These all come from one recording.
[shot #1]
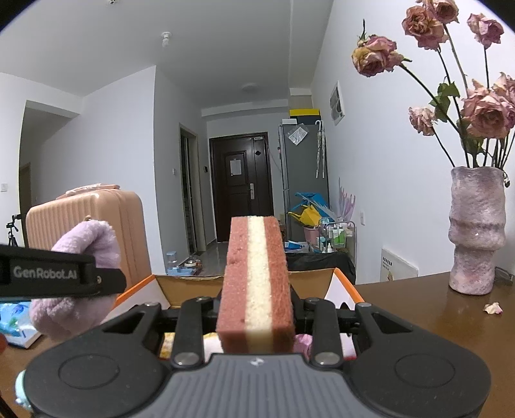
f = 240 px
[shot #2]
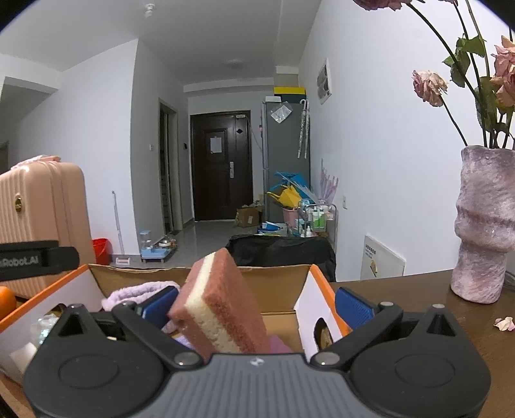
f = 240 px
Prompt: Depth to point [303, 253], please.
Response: 100 cm.

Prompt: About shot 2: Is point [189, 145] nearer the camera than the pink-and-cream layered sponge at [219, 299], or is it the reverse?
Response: The pink-and-cream layered sponge at [219, 299].

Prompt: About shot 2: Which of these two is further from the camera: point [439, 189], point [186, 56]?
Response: Point [186, 56].

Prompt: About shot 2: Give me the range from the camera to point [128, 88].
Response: 203 cm.

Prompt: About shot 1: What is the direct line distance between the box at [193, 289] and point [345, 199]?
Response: 194 cm.

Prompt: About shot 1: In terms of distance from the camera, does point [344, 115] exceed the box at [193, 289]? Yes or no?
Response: Yes.

